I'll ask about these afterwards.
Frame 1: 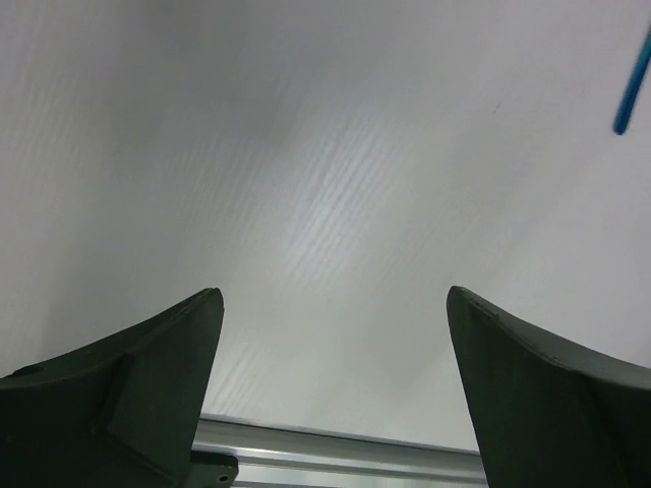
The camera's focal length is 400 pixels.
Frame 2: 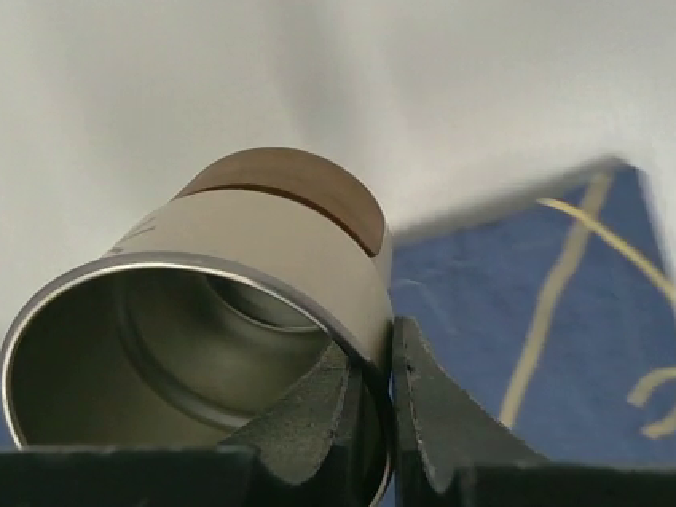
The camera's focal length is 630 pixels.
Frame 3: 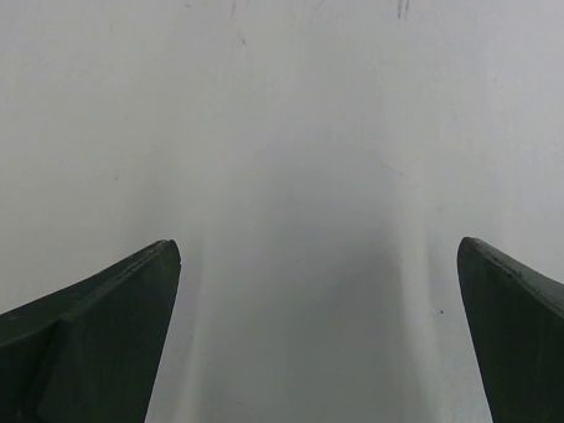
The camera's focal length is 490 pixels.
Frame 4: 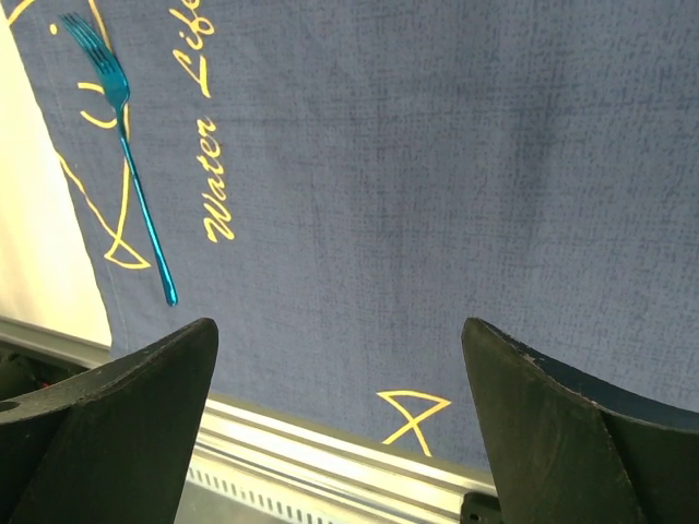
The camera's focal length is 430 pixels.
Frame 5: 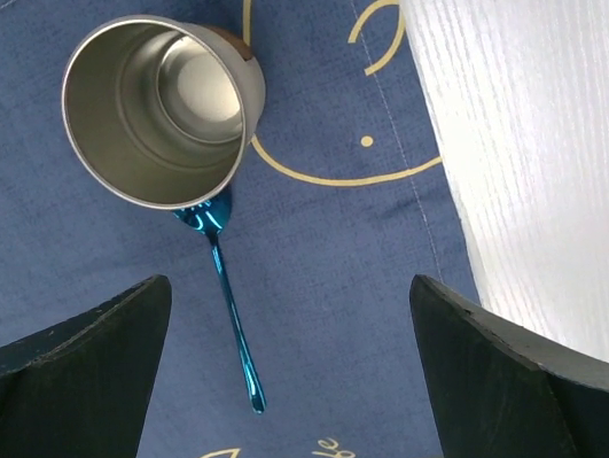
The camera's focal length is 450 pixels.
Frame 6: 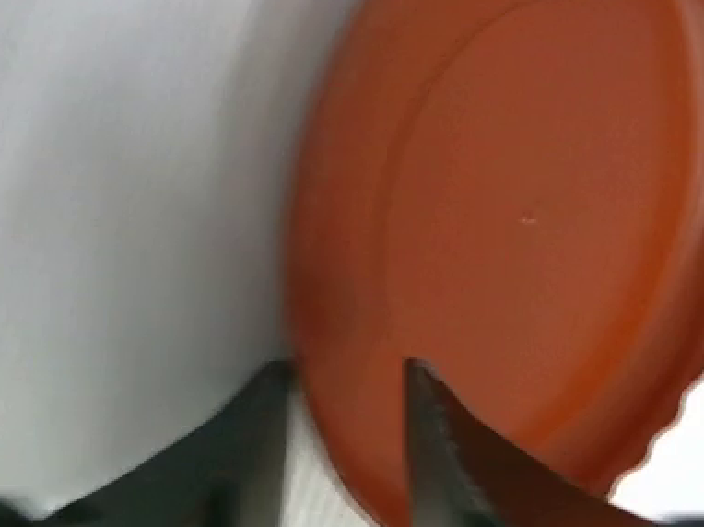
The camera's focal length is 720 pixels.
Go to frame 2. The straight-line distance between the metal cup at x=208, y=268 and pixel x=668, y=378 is 25 cm.
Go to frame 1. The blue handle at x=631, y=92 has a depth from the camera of 25 cm.
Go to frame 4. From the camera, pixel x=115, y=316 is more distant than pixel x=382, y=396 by 10 cm.
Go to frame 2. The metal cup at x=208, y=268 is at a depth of 11 cm.
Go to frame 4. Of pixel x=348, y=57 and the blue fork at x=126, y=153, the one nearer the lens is pixel x=348, y=57.
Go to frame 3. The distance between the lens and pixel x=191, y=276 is 19 cm.
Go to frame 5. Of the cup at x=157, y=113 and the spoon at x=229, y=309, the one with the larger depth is the spoon.
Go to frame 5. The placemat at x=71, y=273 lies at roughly 31 cm from the camera.
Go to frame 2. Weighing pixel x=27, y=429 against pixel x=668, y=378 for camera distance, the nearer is pixel x=27, y=429.
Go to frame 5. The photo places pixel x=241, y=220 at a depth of 28 cm.
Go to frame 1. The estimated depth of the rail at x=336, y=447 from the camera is 35 cm.
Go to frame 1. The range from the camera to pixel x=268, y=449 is 32 cm.
